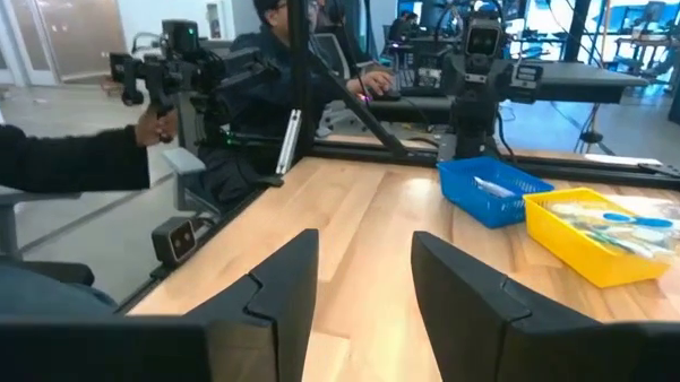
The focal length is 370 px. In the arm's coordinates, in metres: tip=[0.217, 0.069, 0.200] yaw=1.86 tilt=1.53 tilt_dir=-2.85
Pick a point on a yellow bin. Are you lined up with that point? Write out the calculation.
Yellow bin: at (610, 267)
Going straight down, the gripper lands: below the image
Error right in the image ≈ 0.284 m
Error up in the image ≈ 0.237 m
Image right, in the arm's axes = (cos(yaw), sin(yaw)) = (cos(1.86), sin(1.86)) = (-0.285, 0.958)
Image up, in the arm's axes = (-sin(yaw), cos(yaw)) = (-0.958, -0.285)
Move = error right · image right + error up · image up = 0.284 · (-0.285, 0.958) + 0.237 · (-0.958, -0.285) = (-0.308, 0.205) m
Target = tip + move = (0.217, 0.069) + (-0.308, 0.205) = (-0.091, 0.274) m
Length of the move = √((-0.308)² + 0.205²) = 0.370 m
Lined up (within 0.02 m)? 0.370 ≥ 0.02, so no
